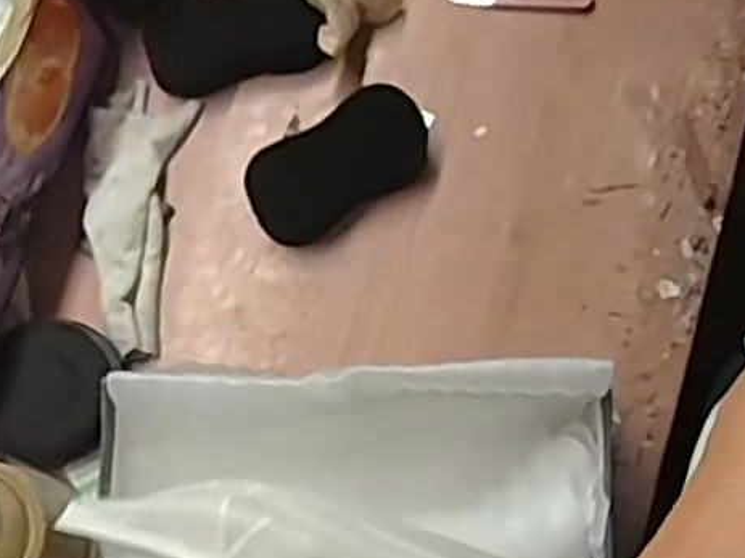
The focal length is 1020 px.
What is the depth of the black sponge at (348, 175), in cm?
69.0
